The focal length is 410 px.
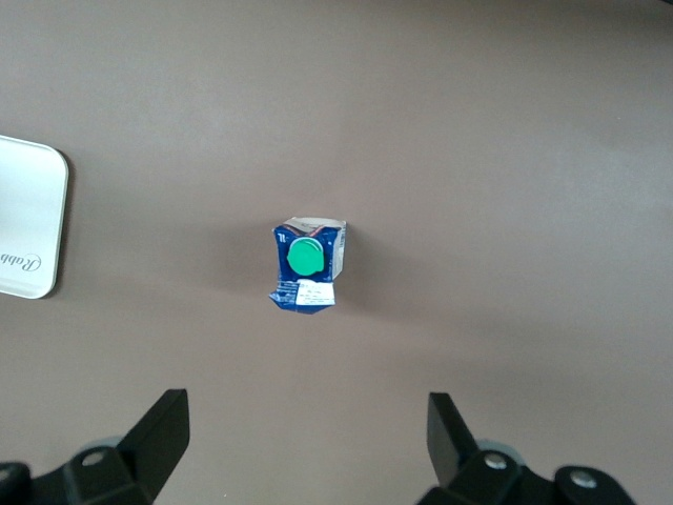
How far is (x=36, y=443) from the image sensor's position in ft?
2.072

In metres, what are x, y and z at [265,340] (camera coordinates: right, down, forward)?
(-0.107, 0.125, 0.591)

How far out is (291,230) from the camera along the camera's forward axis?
1.281 ft

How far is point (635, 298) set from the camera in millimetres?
559

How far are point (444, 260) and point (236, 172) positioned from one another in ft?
1.019

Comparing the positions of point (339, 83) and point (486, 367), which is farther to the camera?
point (486, 367)

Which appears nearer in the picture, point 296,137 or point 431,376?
point 296,137

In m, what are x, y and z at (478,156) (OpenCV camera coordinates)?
(0.186, -0.130, 0.540)

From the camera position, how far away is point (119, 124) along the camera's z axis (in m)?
0.553

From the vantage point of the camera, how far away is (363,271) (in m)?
0.569

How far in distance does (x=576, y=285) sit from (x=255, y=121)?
1.623 feet

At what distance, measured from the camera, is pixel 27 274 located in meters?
0.585

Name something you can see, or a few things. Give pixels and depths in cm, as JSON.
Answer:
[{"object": "tray", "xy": [32, 220], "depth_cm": 57.3}]

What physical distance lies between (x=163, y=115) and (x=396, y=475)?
0.621 metres

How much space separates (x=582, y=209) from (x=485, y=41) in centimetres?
25.6

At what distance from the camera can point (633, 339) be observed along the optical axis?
1.861 feet

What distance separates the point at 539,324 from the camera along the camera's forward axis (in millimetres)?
570
